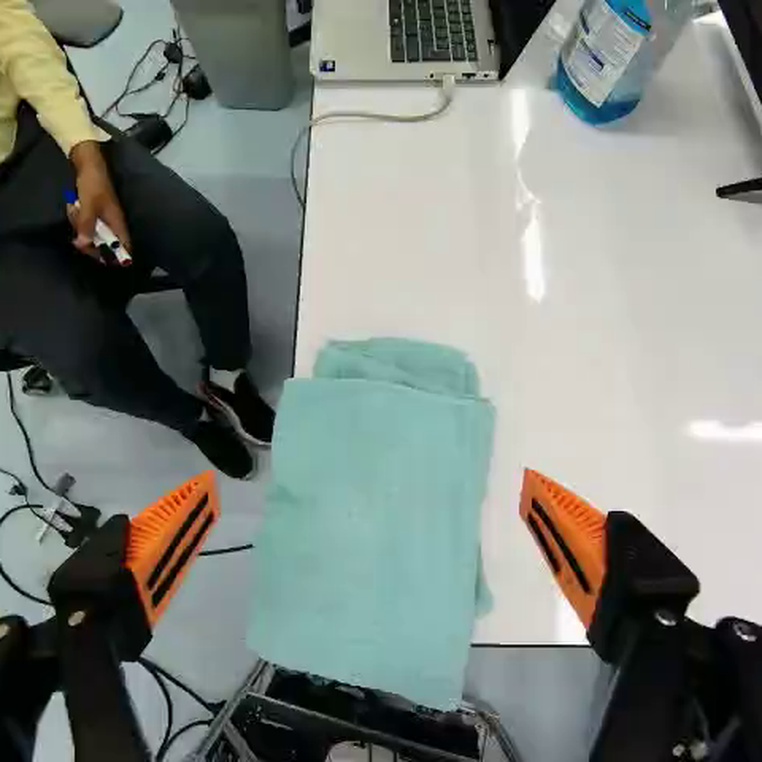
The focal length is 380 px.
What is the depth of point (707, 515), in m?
0.314
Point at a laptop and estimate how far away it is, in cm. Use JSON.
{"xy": [427, 35], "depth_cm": 45.0}
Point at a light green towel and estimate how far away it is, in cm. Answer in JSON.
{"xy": [377, 507], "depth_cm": 30.3}
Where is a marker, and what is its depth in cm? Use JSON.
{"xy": [111, 240], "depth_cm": 59.5}
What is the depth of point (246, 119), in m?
1.445
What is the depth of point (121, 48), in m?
1.575
